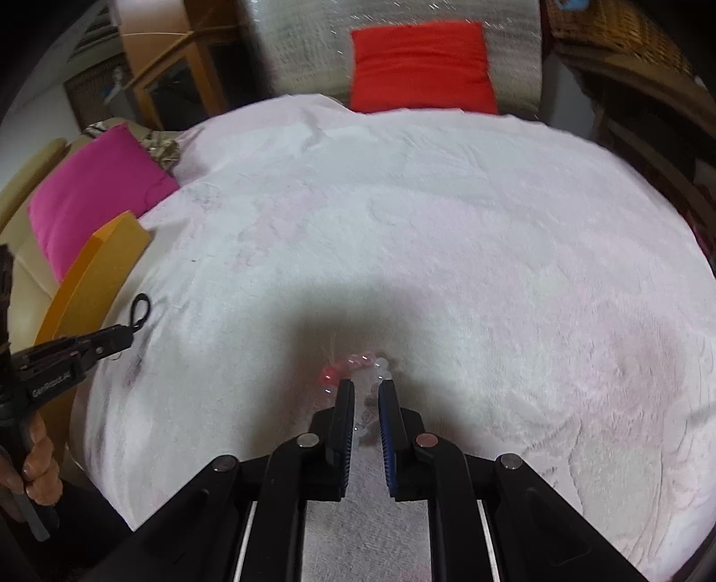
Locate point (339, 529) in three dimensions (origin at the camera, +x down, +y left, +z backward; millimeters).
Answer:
(105, 11, -104)

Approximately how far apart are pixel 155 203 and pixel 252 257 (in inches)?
18.56

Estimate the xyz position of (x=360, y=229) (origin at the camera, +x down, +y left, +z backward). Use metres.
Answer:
(-0.068, 0.001, -0.215)

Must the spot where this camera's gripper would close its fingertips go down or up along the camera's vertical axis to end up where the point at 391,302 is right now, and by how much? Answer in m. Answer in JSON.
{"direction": "up", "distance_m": 0.044}

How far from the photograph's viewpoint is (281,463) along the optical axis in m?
0.066

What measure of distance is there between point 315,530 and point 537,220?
0.273 m

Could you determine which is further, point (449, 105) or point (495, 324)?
point (449, 105)

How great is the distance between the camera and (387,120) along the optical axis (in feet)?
1.387

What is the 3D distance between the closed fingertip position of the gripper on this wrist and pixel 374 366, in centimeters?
2.1

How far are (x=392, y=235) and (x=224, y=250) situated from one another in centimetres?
16.8

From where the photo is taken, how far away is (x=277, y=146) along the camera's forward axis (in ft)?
1.416

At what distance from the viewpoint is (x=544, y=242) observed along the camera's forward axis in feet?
0.586

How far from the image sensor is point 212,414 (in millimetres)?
148

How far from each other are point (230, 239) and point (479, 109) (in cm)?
68.3

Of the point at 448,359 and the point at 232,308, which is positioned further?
the point at 232,308

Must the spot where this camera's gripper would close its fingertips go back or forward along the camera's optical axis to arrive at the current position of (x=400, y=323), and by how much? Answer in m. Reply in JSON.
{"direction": "forward", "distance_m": 0.032}

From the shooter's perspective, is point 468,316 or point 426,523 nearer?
point 426,523

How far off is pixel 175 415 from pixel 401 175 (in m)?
0.295

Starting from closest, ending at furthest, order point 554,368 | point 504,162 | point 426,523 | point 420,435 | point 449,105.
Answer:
1. point 420,435
2. point 426,523
3. point 554,368
4. point 504,162
5. point 449,105

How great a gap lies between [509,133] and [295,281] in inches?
16.73

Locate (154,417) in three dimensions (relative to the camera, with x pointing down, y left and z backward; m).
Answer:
(0.077, 0.157, -0.152)

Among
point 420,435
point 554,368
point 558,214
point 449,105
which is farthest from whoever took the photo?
point 449,105

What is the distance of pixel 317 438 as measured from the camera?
0.079m

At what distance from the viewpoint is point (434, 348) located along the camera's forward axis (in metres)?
0.148

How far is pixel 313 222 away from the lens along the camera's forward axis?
0.235m

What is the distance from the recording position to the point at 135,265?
285mm

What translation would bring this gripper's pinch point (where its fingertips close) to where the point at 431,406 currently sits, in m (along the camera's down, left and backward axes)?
(0.010, -0.034, -0.001)
